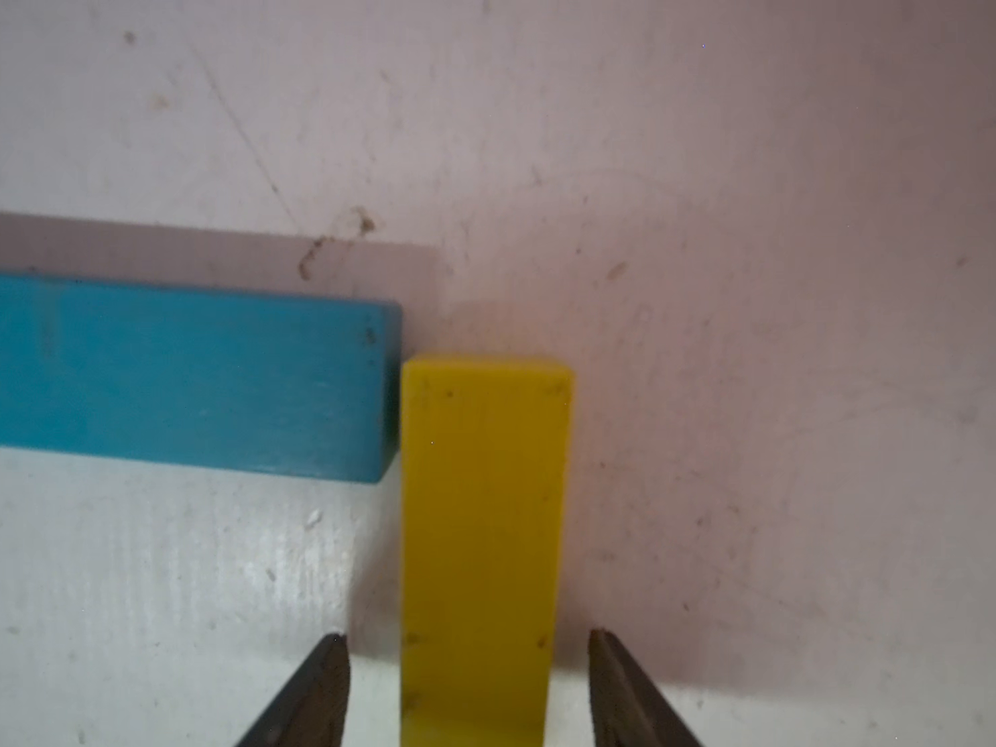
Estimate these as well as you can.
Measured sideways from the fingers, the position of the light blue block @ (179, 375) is 0.05 m to the left.
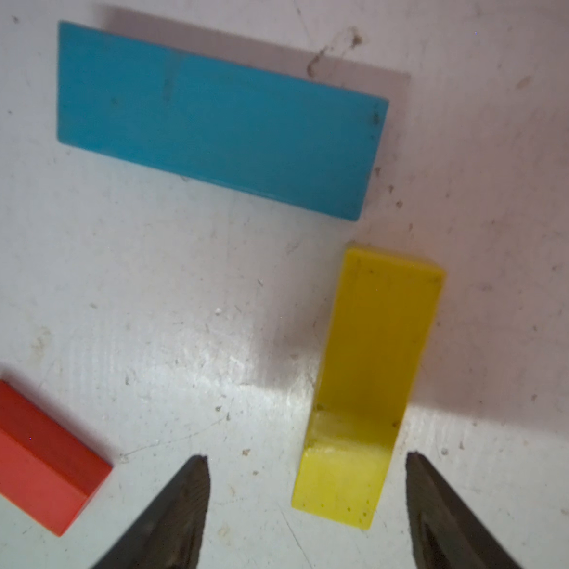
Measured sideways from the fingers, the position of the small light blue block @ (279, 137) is 0.01 m to the left.
